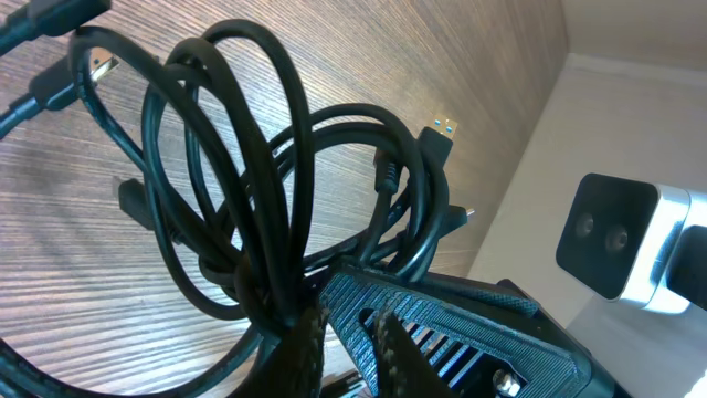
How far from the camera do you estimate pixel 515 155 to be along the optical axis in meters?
0.80

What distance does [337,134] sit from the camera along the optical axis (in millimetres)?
143

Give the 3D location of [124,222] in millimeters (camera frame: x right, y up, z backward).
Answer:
(-145, -14, -224)

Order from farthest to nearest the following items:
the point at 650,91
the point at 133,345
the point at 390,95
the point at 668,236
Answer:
the point at 650,91
the point at 390,95
the point at 133,345
the point at 668,236

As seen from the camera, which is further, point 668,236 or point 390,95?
point 390,95

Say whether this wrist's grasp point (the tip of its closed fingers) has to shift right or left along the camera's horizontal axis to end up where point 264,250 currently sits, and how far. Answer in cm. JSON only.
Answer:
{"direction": "left", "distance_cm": 2.7}

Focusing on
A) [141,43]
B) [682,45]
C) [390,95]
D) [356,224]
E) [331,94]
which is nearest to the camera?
[141,43]

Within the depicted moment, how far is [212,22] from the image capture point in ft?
0.71

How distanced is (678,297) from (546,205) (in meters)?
0.77

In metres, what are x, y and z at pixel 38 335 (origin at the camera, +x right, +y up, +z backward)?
(-0.188, -0.081, -0.212)

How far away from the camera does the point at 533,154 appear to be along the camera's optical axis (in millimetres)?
831

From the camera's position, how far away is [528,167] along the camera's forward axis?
0.83m

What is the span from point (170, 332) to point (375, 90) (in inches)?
11.06

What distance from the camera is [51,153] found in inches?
7.20

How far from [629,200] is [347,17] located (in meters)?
0.25

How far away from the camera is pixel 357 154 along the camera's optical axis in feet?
1.23

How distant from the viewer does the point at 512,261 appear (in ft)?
2.71

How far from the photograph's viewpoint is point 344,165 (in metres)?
0.36

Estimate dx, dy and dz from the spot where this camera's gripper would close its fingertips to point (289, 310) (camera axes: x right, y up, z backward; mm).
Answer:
(-19, -1, -18)

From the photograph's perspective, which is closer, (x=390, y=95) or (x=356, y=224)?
(x=390, y=95)

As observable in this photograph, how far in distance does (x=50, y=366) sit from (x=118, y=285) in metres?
0.06

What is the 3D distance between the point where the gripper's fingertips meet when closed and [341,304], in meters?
0.02

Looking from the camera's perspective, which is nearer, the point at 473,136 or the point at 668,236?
the point at 668,236

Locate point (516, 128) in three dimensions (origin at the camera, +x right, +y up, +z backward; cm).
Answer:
(33.4, 14.7, -73.4)

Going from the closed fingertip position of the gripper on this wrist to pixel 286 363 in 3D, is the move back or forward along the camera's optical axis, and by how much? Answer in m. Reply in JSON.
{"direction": "back", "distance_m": 0.030}

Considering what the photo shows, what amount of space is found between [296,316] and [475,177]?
601mm

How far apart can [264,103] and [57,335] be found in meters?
0.20
